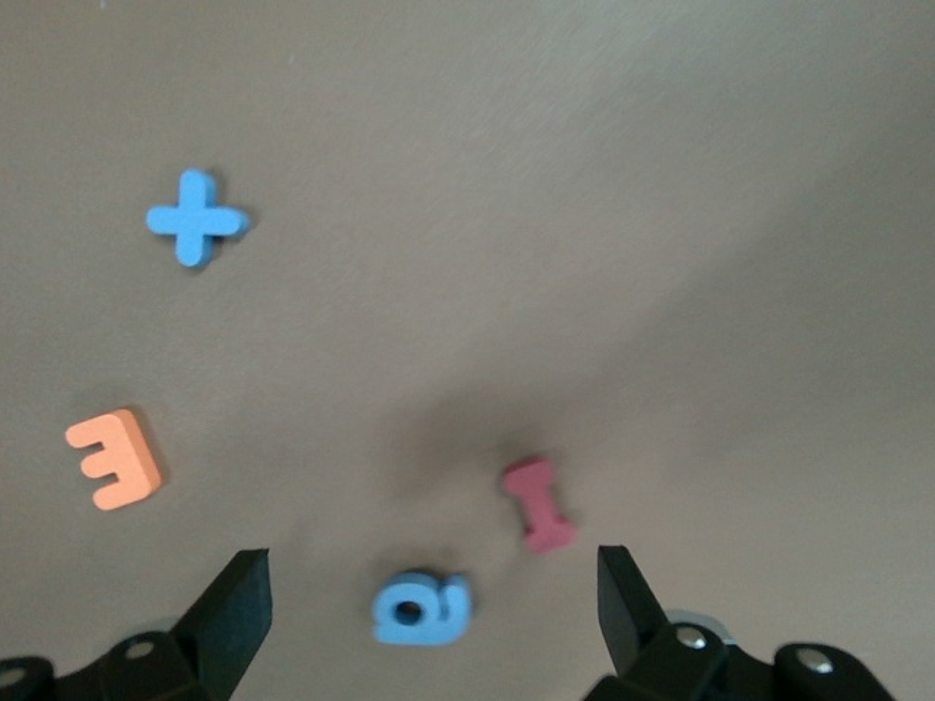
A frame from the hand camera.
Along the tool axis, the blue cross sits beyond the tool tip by 29 millimeters.
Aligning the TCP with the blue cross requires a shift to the left.
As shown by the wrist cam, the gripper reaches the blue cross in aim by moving up.
